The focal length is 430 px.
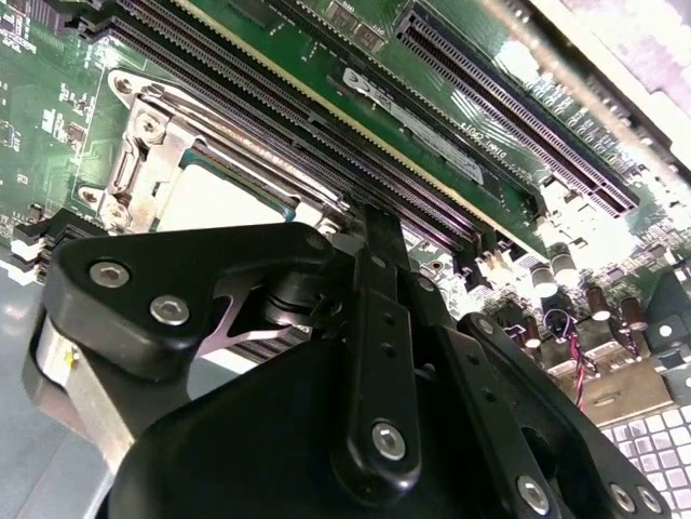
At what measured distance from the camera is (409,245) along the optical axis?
0.164m

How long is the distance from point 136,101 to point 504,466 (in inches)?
5.40

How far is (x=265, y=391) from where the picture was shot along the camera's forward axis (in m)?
0.069

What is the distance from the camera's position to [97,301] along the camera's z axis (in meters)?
0.067

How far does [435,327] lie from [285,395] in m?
0.043

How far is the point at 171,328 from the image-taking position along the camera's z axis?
0.227 ft

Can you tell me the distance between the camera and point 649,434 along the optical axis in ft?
0.810

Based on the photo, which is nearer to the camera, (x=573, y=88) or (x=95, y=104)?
(x=573, y=88)

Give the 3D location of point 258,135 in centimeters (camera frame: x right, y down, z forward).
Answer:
(-2.7, -3.9, 13.7)

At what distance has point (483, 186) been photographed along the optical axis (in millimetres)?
118

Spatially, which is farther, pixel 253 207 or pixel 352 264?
pixel 253 207

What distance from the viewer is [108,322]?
6.7 centimetres

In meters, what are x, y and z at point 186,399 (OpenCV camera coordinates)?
(-0.026, 0.024, 0.071)

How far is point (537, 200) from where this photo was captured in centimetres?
13.4

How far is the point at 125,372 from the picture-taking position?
7.0 centimetres

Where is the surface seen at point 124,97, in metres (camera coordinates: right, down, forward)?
(-0.069, -0.051, 0.135)

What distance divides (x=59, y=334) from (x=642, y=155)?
15.5 cm

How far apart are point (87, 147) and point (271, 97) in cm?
7.5

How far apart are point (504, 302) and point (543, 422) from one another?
0.090 meters

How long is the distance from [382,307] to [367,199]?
6.5 cm

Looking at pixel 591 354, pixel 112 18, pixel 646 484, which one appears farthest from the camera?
pixel 591 354

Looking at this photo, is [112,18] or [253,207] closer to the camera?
[112,18]

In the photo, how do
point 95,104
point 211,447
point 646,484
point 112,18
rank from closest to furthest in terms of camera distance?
point 211,447 → point 646,484 → point 112,18 → point 95,104
